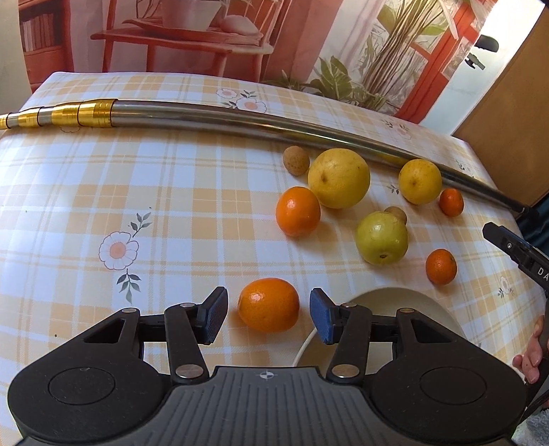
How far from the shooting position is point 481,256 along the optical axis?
0.972 ft

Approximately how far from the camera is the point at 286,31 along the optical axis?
51.2 cm

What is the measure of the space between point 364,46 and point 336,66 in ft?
0.313

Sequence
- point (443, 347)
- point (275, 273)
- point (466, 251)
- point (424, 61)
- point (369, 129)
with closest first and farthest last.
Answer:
1. point (443, 347)
2. point (275, 273)
3. point (466, 251)
4. point (369, 129)
5. point (424, 61)

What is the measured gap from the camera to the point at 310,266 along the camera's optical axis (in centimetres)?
21.0

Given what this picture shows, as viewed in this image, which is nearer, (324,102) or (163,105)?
(163,105)

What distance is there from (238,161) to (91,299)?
17.8 centimetres

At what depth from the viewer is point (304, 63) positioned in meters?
0.589

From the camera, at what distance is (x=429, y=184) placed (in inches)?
10.31

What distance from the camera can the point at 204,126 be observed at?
0.247 m

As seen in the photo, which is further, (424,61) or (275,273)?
(424,61)

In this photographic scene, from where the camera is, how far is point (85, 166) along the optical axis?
0.641ft

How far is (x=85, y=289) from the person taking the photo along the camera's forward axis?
0.478 feet

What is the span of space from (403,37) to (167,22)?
1.870 feet

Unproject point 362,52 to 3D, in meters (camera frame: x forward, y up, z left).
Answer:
(0.547, 0.433, -0.225)

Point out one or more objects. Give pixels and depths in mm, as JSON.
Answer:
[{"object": "orange", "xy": [268, 304], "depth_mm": 152}, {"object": "long telescopic metal pole", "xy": [236, 113], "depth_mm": 248}, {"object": "green-yellow fruit", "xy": [381, 237], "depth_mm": 201}, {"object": "large yellow citrus", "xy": [339, 178], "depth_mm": 212}, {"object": "white plate", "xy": [396, 299], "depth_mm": 191}, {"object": "lemon", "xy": [419, 181], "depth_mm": 264}]

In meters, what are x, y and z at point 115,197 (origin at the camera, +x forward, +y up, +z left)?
(0.190, 0.022, 0.130)

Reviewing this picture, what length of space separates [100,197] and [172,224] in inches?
2.73
